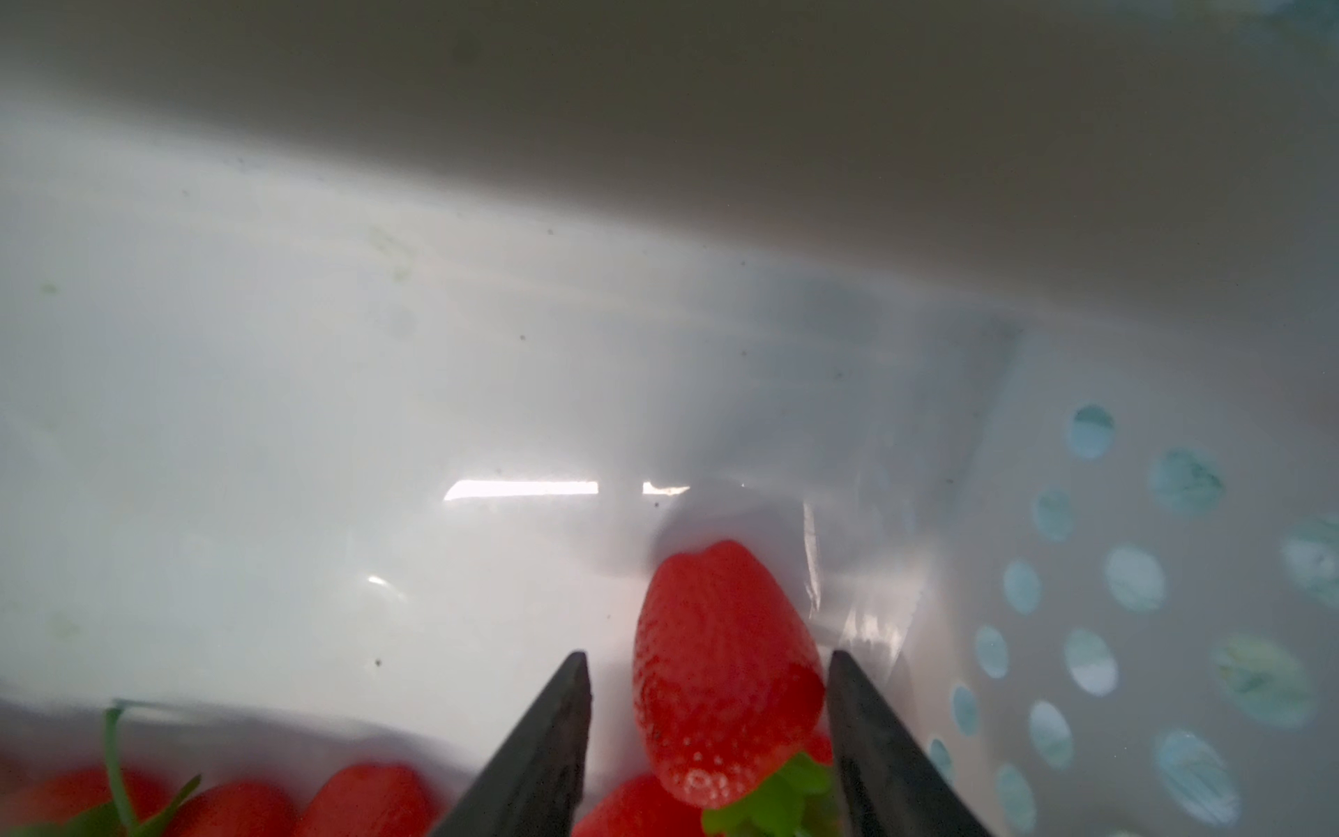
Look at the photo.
A grasp on the strawberry @ column 727, row 675 requires a jaw opening of about 3.6 cm.
The z-distance from the camera to the strawberry @ column 727, row 675 is 8.4 cm.
